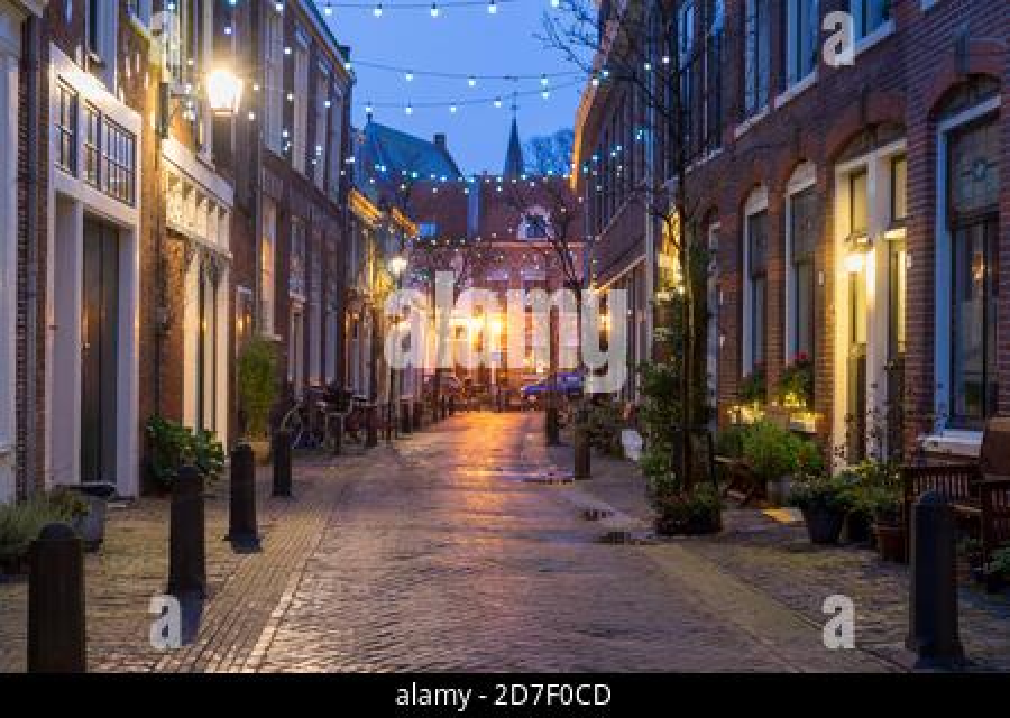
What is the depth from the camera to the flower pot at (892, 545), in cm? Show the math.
Edges: (890, 523), (890, 561)
Real size parallel to the image plane: about 29.3 cm
Size in pixels = 561 - 523 = 38 px
Focal length: about 1550 px
Distance = focal length * real size / size in pixels = 1550 * 29.3 / 38 = 1195.1 cm
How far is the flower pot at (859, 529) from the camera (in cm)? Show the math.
Edges: (857, 511), (857, 543)
Real size parallel to the image plane: about 27.0 cm
Size in pixels = 543 - 511 = 32 px
Distance = focal length * real size / size in pixels = 1550 * 27.0 / 32 = 1307.8 cm
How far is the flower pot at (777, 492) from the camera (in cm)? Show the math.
Edges: (783, 476), (783, 506)
Real size parallel to the image plane: about 32.4 cm
Size in pixels = 506 - 476 = 30 px
Distance = focal length * real size / size in pixels = 1550 * 32.4 / 30 = 1674.0 cm
